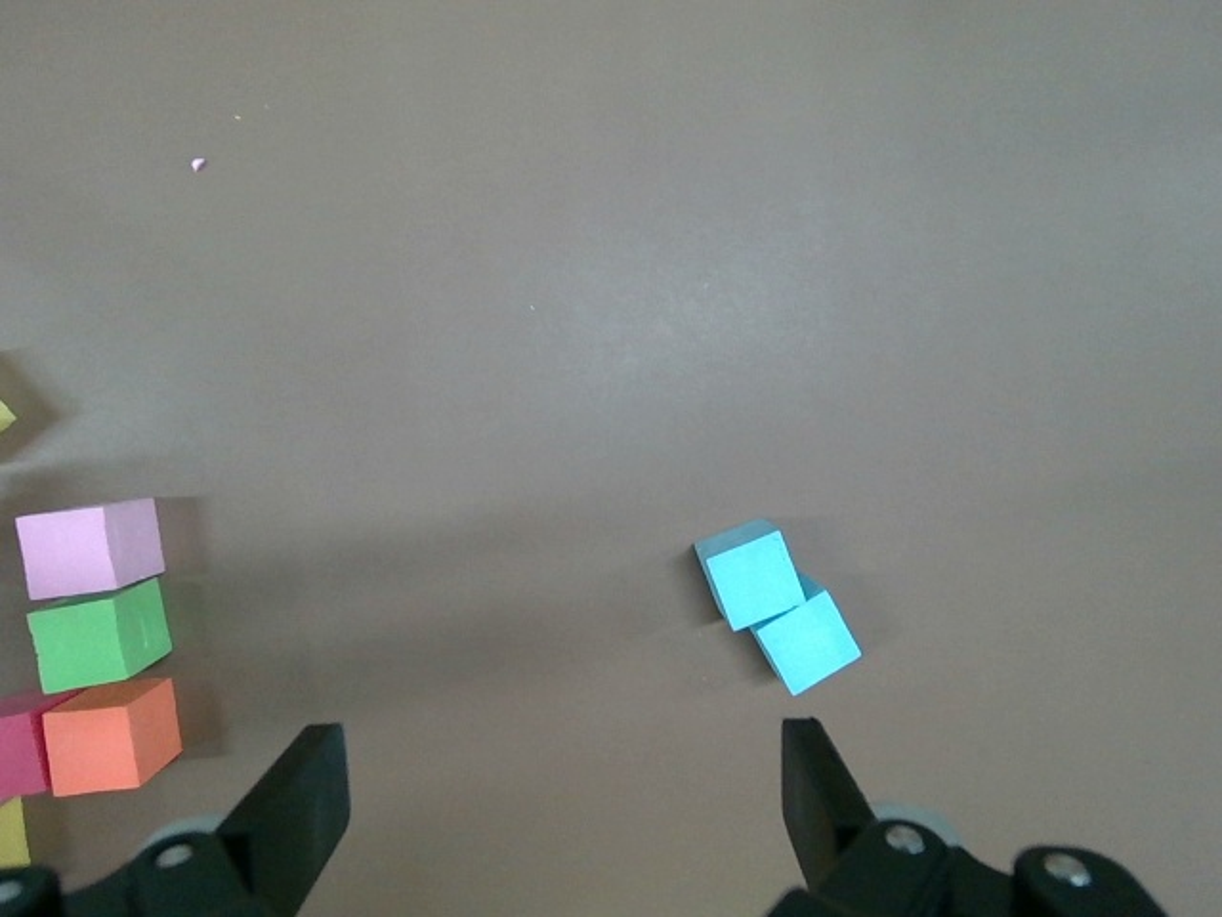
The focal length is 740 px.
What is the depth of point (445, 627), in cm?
59.0
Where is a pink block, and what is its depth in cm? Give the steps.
Position in the image: (90, 549)
Edge pixels: (85, 509), (97, 590)
Size in the image = sqrt((97 - 85)**2 + (590 - 509)**2) = 82 px
Physical size ~ 5.7 cm
Depth = focal length * physical size / size in the image = 740 * 5.7 / 82 = 51.4 cm
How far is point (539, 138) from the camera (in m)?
0.56
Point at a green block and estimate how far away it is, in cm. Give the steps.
Position in the image: (104, 639)
Edge pixels: (90, 596), (112, 681)
Size in the image = sqrt((112 - 90)**2 + (681 - 596)**2) = 88 px
Physical size ~ 6.2 cm
Depth = focal length * physical size / size in the image = 740 * 6.2 / 88 = 52.1 cm
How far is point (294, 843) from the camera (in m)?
0.12
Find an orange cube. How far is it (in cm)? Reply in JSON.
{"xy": [111, 736], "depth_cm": 52.2}
